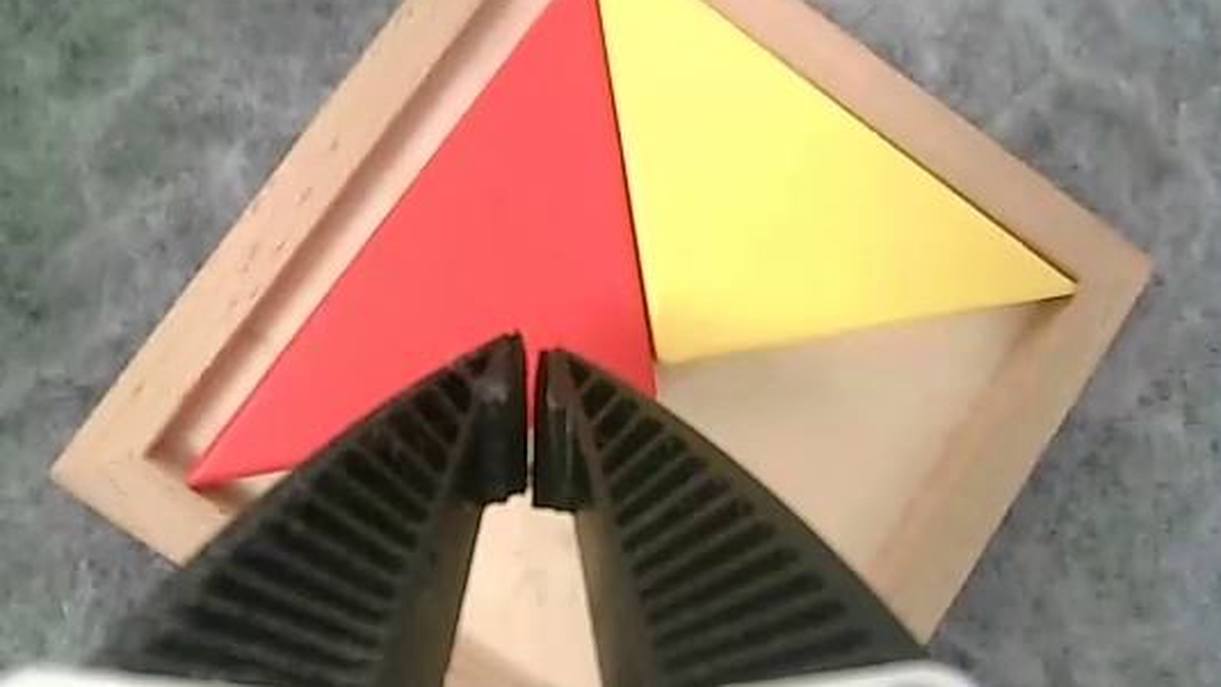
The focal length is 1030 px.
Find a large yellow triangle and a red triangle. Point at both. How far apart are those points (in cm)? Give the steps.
Large yellow triangle: pixel (790, 227), depth ≈ 15.9 cm
Red triangle: pixel (510, 238), depth ≈ 15.4 cm
Offset across the image ≈ 4.3 cm
Depth offset = 15.9 − 15.4 = 0.5 cm
Straight-line distance = √(offset across the image² + depth offset²) = √(4.3² + 0.5²) = 4.3 cm
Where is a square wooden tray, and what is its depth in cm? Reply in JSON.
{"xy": [900, 434], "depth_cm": 16.7}
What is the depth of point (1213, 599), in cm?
17.3
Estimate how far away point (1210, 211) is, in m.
0.18
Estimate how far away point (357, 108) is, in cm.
15.6
